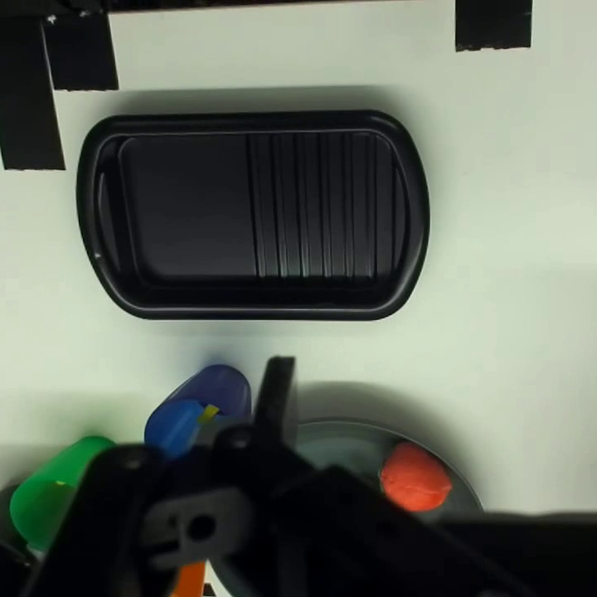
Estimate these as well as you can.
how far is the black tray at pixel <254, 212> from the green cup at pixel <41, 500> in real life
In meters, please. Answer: 0.295 m
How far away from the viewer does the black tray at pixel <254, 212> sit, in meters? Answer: 0.466 m
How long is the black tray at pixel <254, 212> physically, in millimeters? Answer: 257 mm
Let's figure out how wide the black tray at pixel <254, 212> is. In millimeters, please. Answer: 151 mm
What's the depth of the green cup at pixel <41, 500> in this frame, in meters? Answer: 0.500 m
